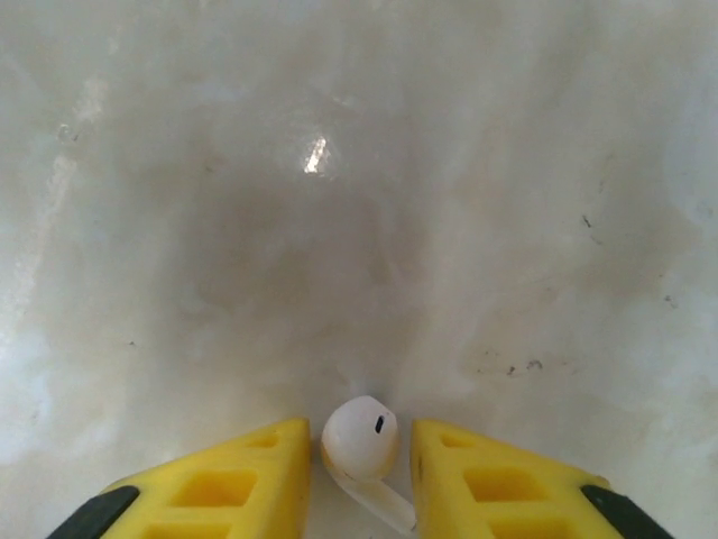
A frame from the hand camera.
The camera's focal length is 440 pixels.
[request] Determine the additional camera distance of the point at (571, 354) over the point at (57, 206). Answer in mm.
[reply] 20
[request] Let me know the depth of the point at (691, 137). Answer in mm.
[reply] 100
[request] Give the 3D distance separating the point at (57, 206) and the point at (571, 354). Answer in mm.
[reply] 111
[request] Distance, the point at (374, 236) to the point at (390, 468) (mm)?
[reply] 48
